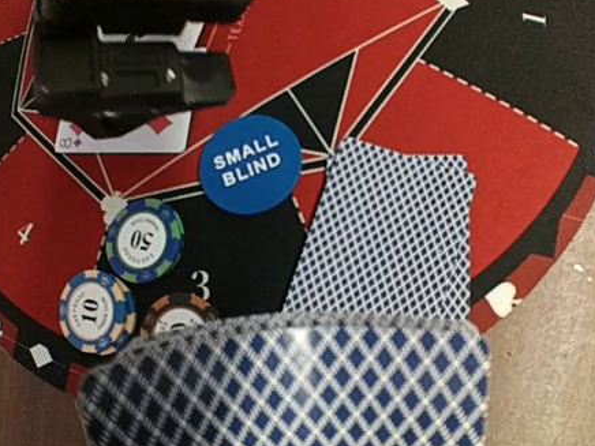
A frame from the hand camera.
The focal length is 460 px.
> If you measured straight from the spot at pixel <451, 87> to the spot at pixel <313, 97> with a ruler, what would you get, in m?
Measured point to point, the spot at pixel <451, 87> and the spot at pixel <313, 97> are 0.066m apart.
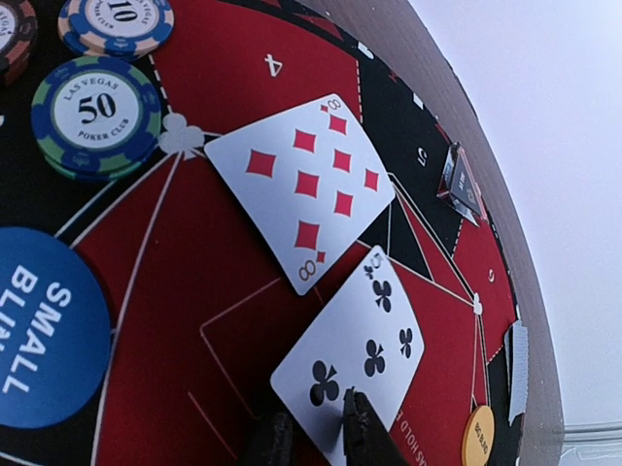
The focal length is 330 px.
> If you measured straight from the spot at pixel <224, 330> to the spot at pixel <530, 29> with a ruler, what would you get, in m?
Measured point to point, the spot at pixel <224, 330> and the spot at pixel <530, 29> are 0.427m apart.
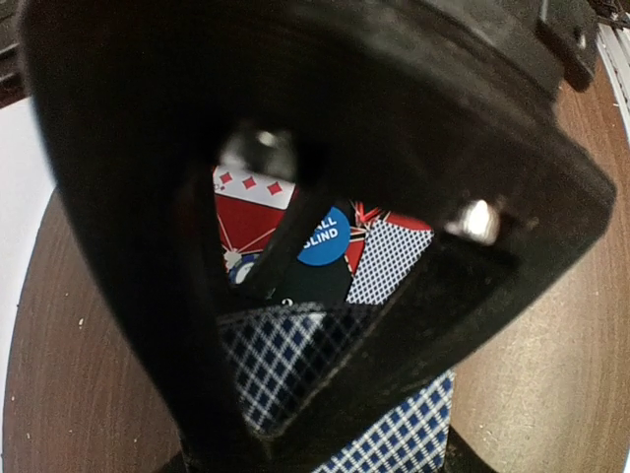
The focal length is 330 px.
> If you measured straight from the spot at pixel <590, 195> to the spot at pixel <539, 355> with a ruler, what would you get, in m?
Measured point to point, the spot at pixel <590, 195> and the spot at pixel <539, 355> are 0.216m apart.
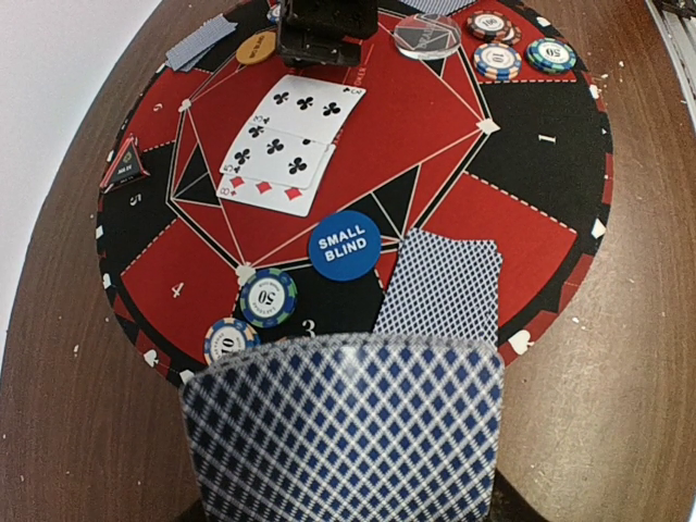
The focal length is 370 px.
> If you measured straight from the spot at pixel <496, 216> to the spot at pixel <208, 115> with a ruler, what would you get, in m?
Measured point to point, the spot at pixel <496, 216> and the spot at pixel <208, 115> are 0.270m apart.
